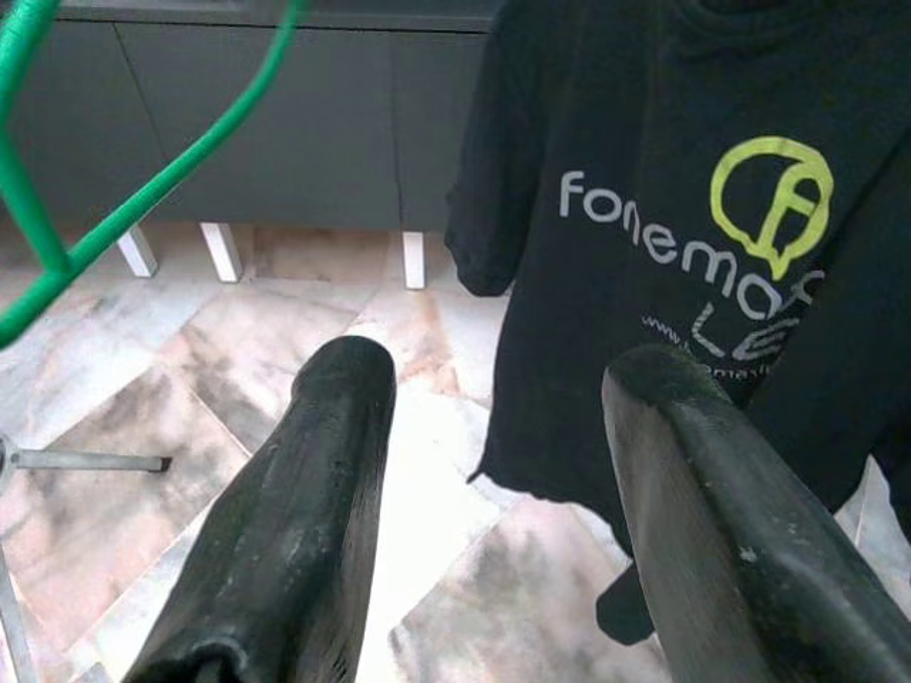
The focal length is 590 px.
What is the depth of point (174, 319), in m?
1.194
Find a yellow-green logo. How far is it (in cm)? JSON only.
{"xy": [812, 167], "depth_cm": 28.7}
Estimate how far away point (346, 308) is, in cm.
121.6
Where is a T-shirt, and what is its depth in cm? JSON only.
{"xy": [685, 177], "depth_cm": 34.2}
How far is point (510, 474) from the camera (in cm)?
69.3
